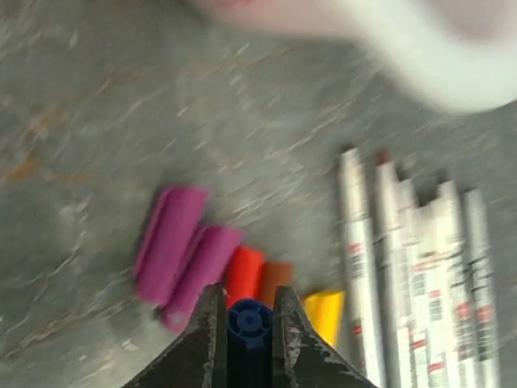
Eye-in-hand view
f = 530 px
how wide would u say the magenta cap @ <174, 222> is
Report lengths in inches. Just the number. 0.6
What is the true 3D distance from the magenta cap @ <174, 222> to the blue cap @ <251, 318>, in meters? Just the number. 0.063
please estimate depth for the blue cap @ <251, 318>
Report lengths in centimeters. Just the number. 12.3
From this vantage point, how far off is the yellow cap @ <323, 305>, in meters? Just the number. 0.212
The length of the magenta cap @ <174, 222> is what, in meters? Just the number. 0.039
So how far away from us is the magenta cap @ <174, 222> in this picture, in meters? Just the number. 0.176
